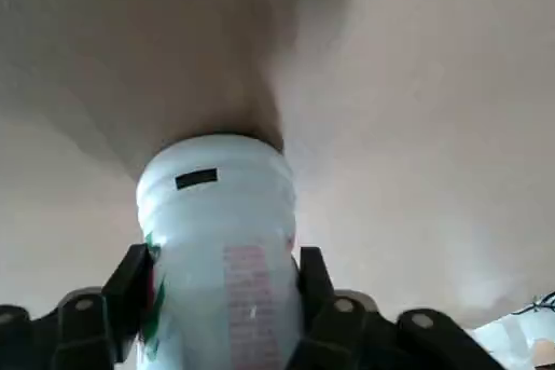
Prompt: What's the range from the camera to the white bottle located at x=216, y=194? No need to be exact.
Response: The white bottle located at x=216, y=194 sits about 14 centimeters away.

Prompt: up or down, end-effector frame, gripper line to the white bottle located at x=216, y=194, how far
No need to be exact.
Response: A correction of 3 centimeters up.

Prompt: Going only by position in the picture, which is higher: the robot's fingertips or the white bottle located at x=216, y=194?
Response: The white bottle located at x=216, y=194 is higher in the picture.

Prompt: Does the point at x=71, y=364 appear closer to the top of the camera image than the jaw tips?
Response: No.

